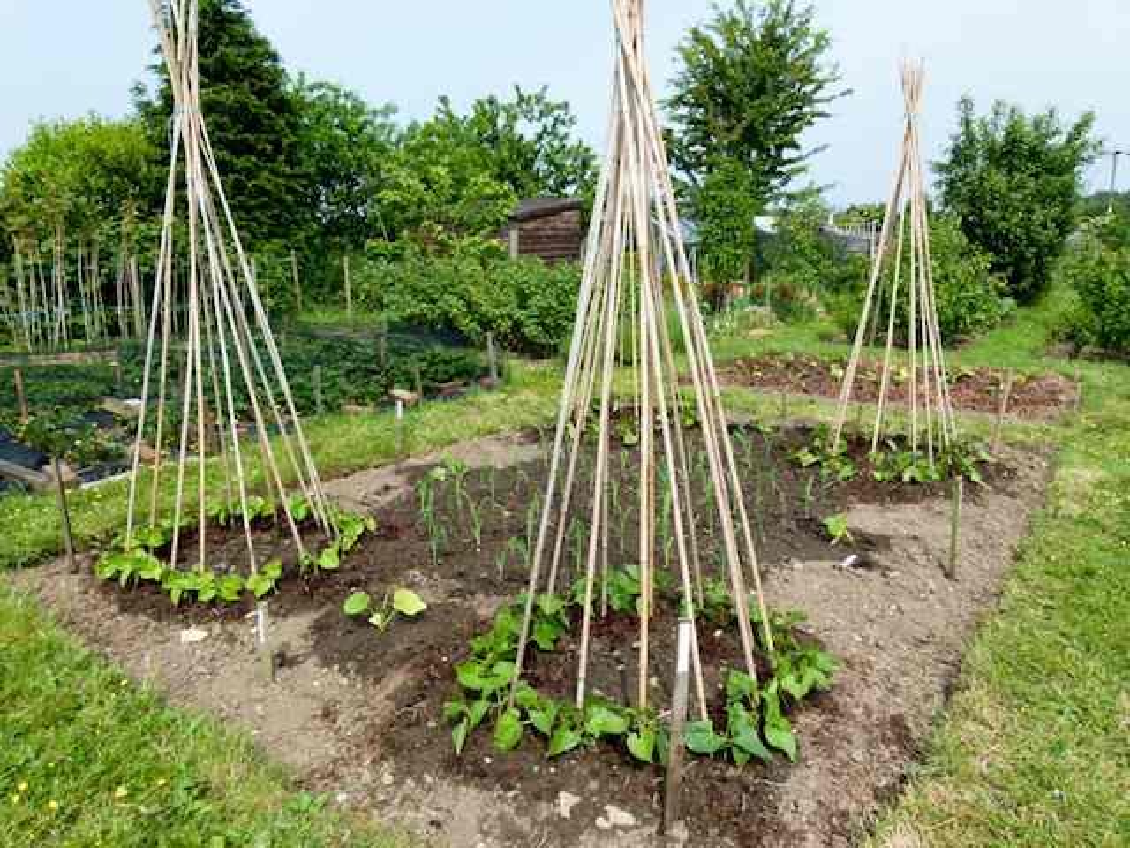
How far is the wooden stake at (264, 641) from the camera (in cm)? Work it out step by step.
Opposite edges: (259, 601), (269, 681)
Physical span ≈ 28.8 cm
Apparent span = √((269 - 259)² + (681 - 601)²) = 81 px
Focal length ≈ 720 px
Depth = focal length × physical span / apparent span = 720 × 28.8 / 81 = 256.0 cm
